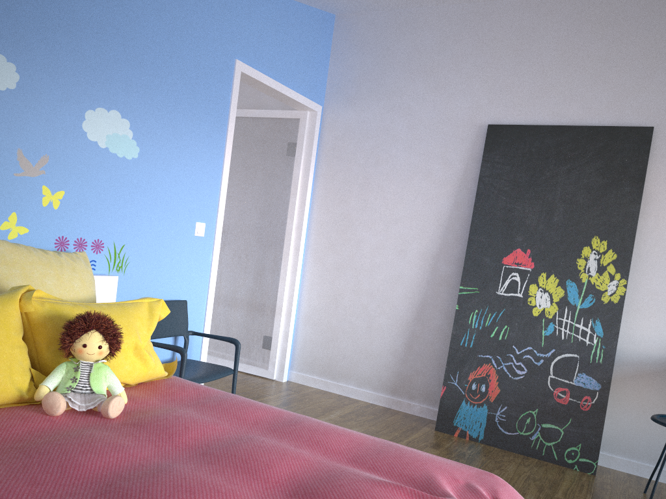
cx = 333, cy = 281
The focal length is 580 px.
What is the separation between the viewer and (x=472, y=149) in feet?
12.6

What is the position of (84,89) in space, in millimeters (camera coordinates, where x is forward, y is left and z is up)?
(2616, 1127, 872)

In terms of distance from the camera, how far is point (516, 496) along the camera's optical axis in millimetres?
1777

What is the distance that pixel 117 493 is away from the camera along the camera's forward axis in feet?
4.34

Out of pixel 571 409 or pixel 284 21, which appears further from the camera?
pixel 284 21

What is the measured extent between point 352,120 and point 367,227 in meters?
0.81

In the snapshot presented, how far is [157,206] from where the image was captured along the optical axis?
3095mm

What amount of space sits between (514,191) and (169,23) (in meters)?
2.23

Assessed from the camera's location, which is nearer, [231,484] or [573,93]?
[231,484]

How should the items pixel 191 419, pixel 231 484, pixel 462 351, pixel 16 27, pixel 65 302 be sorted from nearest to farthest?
1. pixel 231 484
2. pixel 191 419
3. pixel 65 302
4. pixel 16 27
5. pixel 462 351

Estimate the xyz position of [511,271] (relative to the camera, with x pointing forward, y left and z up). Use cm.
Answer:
(359, -111, 6)

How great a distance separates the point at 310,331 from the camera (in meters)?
4.43

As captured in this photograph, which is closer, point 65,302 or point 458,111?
point 65,302

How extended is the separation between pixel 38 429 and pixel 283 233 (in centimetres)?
293

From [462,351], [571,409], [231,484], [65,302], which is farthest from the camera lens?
[462,351]

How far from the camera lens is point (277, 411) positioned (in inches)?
83.9

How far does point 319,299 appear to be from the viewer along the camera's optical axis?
4.39 metres

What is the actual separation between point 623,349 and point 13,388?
315 centimetres

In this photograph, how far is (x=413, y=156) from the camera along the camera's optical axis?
4044 millimetres

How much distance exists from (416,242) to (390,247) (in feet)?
0.65

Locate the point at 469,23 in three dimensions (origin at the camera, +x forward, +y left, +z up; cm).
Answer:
(386, -91, 173)

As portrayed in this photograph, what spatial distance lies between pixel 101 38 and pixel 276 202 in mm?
1976

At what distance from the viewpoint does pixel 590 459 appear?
3275mm
